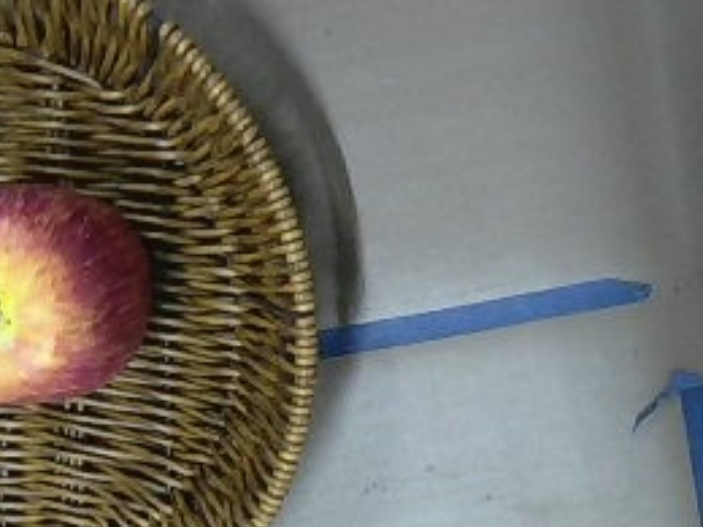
Prompt: Find the depth of the point at <106, 444>.
Response: 0.457 metres.

Prompt: Tell me how far into the scene the point at <66, 239> sits, measured from the camera.
Response: 0.391 metres.

Prompt: How far does the point at <442, 482> lie from the point of view of this shot?
Response: 0.441 metres.

Prompt: how far the point at <223, 55> from the point at <442, 482>
Response: 0.162 metres.

